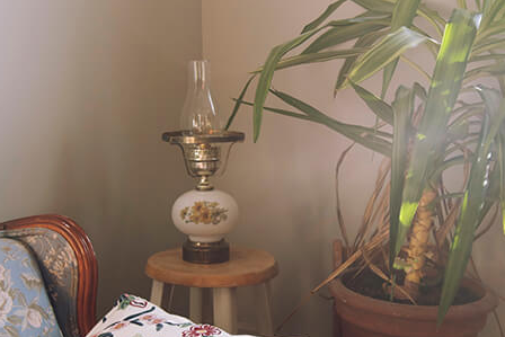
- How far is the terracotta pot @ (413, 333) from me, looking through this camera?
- 1.85 metres.
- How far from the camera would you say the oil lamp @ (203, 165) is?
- 2.04 metres.
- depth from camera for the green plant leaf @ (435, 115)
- 1.56 metres.
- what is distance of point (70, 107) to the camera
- 2.07 metres.
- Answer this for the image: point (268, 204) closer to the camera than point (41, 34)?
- No.
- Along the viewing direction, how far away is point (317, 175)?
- 2.34 metres.
